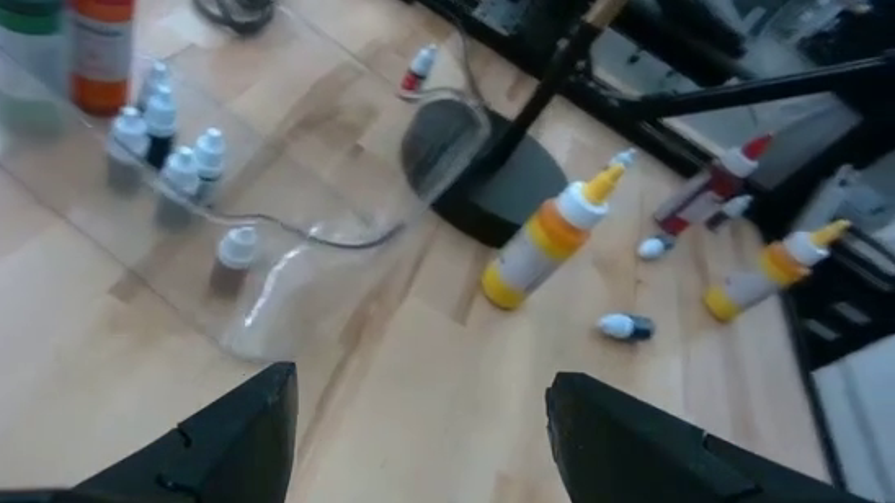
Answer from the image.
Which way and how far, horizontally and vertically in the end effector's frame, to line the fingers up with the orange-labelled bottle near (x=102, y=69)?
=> Aligning the claw with the orange-labelled bottle near (x=102, y=69) in gripper coordinates takes 166 mm to the left and 74 mm up.
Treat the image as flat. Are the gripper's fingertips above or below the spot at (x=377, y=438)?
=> In the image, the gripper's fingertips are above the spot at (x=377, y=438).
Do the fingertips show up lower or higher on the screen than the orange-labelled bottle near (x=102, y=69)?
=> The fingertips are lower in the picture.
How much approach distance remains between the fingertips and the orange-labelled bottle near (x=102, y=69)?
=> Around 221 mm forward.
